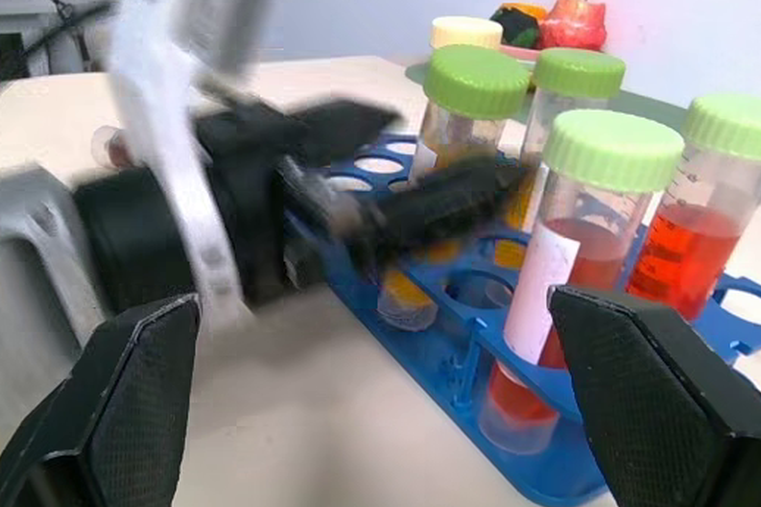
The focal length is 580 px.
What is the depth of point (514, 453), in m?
0.208
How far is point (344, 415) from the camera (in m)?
0.221
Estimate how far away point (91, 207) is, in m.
0.140
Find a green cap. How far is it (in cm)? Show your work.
Location: (622, 153)
Edge pixels: (551, 135), (676, 166)
Size in the image = sqrt((676 - 551)**2 + (166 - 135)**2) = 129 px
True size ~ 3.4 cm
Distance = focal length * true size / size in the image = 580 * 3.4 / 129 = 15.3 cm
